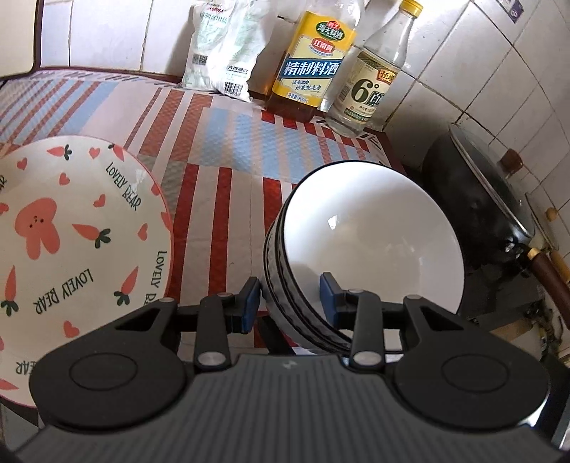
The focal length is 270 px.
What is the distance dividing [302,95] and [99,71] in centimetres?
33.4

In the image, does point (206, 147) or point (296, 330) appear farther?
point (206, 147)

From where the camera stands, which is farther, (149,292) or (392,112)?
(392,112)

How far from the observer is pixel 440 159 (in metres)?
0.36

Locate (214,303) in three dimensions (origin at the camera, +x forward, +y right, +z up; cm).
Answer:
(9.1, -2.7, -2.9)

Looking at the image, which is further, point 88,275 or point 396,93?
point 396,93

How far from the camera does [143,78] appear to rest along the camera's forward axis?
1.027 ft

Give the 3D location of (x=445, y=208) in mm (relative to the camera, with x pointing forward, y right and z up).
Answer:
(350, 236, 24)

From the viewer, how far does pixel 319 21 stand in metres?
0.26

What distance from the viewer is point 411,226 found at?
16.6cm

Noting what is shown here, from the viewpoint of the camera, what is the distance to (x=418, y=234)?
0.536ft

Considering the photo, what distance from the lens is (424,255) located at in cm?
16.0

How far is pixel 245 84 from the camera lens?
1.109ft

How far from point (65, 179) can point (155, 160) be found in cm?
9.6

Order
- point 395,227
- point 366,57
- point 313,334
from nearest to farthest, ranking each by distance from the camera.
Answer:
point 313,334 → point 395,227 → point 366,57

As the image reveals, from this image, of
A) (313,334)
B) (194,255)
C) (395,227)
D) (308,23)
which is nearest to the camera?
(313,334)

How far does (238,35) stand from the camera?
29.5 centimetres

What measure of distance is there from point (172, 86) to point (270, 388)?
0.39 meters

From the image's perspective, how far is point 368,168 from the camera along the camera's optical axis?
0.16 meters

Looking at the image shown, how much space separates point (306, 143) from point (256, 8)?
0.707ft

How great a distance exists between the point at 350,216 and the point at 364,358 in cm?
12.4

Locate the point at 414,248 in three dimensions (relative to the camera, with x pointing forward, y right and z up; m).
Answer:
(0.165, 0.085, -0.016)

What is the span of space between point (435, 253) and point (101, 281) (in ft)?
0.71
